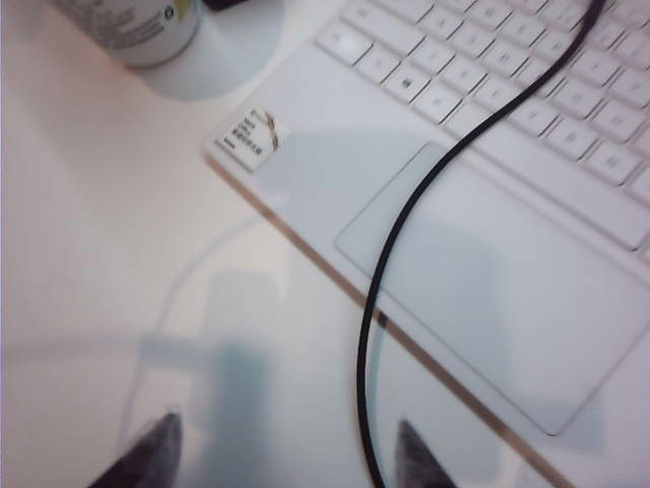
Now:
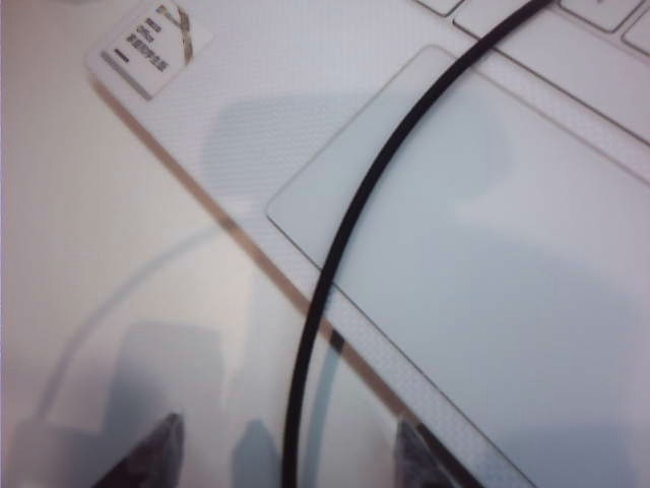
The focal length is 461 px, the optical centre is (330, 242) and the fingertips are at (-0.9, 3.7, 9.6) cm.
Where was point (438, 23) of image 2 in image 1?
[434, 128]
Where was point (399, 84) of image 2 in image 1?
[412, 166]
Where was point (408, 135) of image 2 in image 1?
[420, 197]
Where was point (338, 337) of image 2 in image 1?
[383, 316]
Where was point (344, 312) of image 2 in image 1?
[388, 303]
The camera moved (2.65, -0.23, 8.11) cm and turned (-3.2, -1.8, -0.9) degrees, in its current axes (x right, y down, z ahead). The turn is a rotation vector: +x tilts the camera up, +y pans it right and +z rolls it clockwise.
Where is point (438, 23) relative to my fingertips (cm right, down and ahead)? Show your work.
Match in image 1: (434, 128)
Lens distortion: small
Corrected for the turn = (434, 128) rotated by (3.2, 1.8, 0.9) degrees = (453, 101)
Shift in y = 101 - 23 = 78 px
Pixels from centre = 101 - 242 = -141 px
Depth = (focal length · move down - pixels from centre · move ahead) / shift = (461 · (-0.23) - (-141) · 8.11) / 78 = (-106.03 - (-1143.51)) / 78 = 1037.48 / 78 = 13.3 cm
Right of the camera = (x - centre x) · depth / focal length = (438 - 330) · 13.3 / 461 = 3.1 cm
Down from the camera = (y - centre y) · depth / focal length = (23 - 242) · 13.3 / 461 = -6.3 cm
Offset = (right, down, depth) - fingertips = (3.1, -6.3, 13.3) - (-0.9, 3.7, 9.6) = (4.0, -10.0, 3.7) cm
Between the fingers? no
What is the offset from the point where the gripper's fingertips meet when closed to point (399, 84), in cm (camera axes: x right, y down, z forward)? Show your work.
Match in image 1: (412, 166)
Lens distortion: small
Corrected for the turn = (412, 166) rotated by (3.2, 1.8, 0.9) degrees = (429, 140)
Shift in y = 140 - 84 = 56 px
Pixels from centre = 140 - 242 = -102 px
Depth = (focal length · move down - pixels from centre · move ahead) / shift = (461 · (-0.23) - (-102) · 8.11) / 56 = (-106.03 - (-827.22)) / 56 = 721.19 / 56 = 12.9 cm
Right of the camera = (x - centre x) · depth / focal length = (399 - 330) · 12.9 / 461 = 1.9 cm
Down from the camera = (y - centre y) · depth / focal length = (84 - 242) · 12.9 / 461 = -4.4 cm
Offset = (right, down, depth) - fingertips = (1.9, -4.4, 12.9) - (-0.9, 3.7, 9.6) = (2.8, -8.1, 3.3) cm
Between the fingers? no
